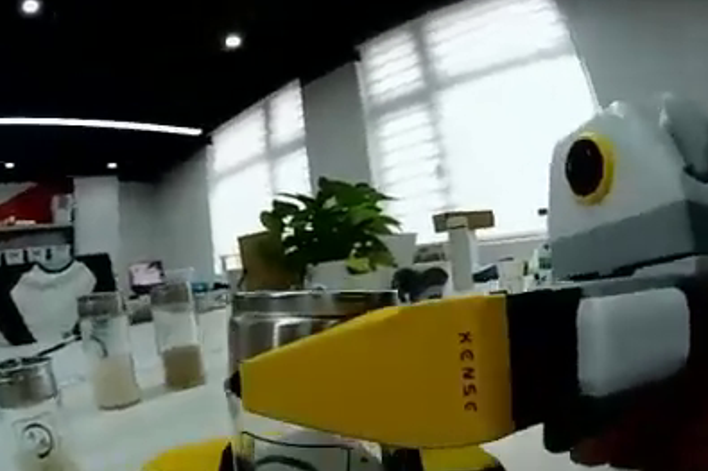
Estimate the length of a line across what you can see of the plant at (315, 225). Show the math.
True size ~ 39.3 cm
Opposite edges: (266, 227), (399, 223)
Size in pixels = sqrt((399 - 266)**2 + (227 - 223)**2) = 133 px
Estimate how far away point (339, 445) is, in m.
0.07
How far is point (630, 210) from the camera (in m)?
0.09
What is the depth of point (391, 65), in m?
2.59
